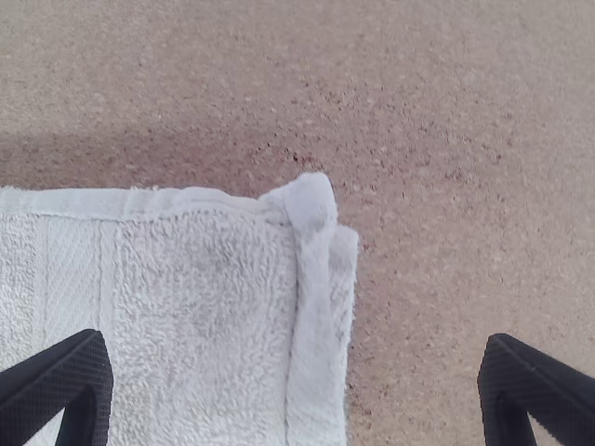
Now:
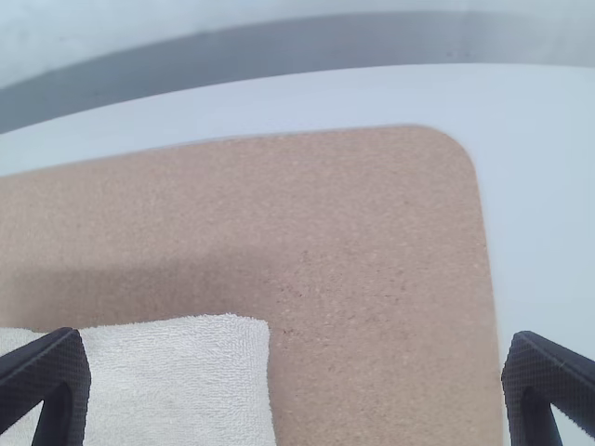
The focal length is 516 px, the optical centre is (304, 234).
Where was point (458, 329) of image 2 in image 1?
[575, 234]
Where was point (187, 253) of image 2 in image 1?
out of view
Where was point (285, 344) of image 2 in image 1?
[294, 181]
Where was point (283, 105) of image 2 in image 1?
out of view
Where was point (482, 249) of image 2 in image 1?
out of view
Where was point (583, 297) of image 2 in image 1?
out of view
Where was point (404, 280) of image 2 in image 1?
[514, 128]
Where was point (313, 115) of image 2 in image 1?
out of view
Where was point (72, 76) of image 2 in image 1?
out of view
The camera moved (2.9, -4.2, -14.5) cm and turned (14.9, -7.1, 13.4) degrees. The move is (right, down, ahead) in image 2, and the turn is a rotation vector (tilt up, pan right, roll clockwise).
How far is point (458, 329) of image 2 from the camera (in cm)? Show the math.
Same point in image 1: (575, 234)
Lens distortion: too large to triangulate
Estimated depth ≈ 29.5 cm
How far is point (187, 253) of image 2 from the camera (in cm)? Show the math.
Same point in image 1: out of view, so can't triangulate
Estimated depth ≈ 33.0 cm
